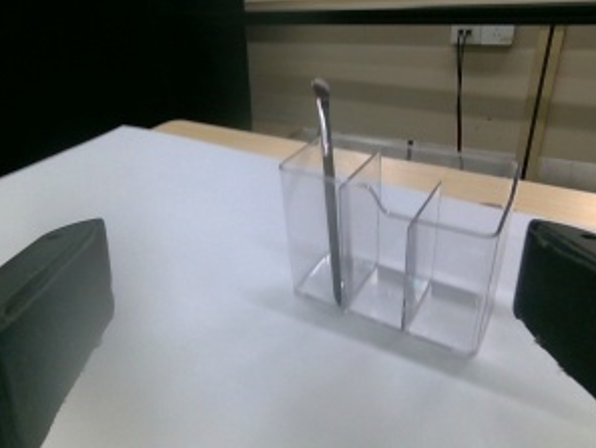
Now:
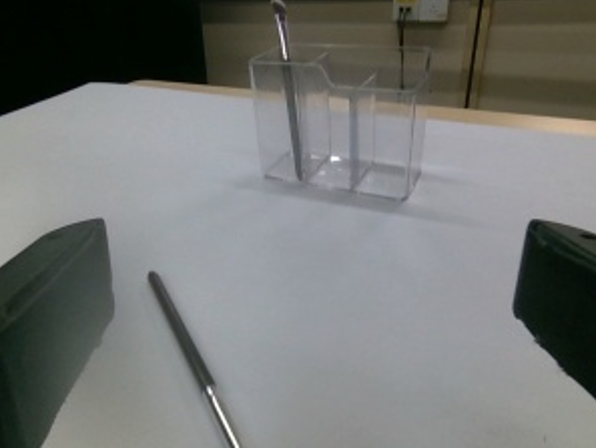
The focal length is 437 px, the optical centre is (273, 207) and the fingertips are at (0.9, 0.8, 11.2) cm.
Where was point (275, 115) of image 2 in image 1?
[310, 213]
